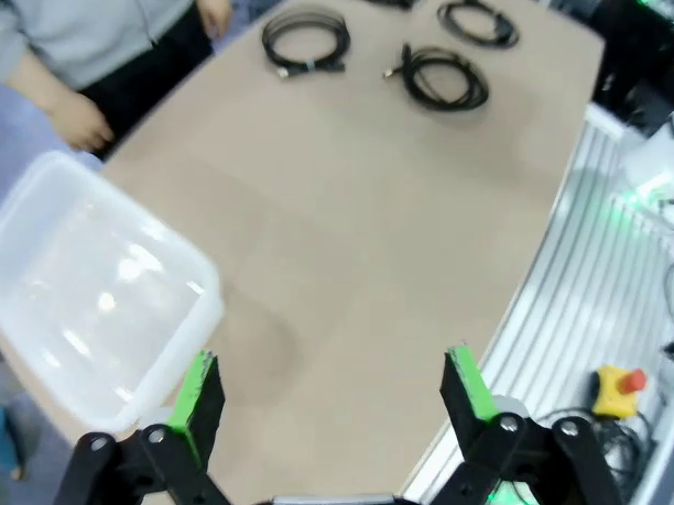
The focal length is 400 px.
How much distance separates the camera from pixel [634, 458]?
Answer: 0.488m
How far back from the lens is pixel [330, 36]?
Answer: 0.633m
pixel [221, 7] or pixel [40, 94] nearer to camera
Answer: pixel [40, 94]
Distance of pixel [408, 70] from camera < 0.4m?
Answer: no
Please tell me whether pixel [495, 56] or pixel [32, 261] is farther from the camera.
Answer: pixel [495, 56]
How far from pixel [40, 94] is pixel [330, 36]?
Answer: 0.503m
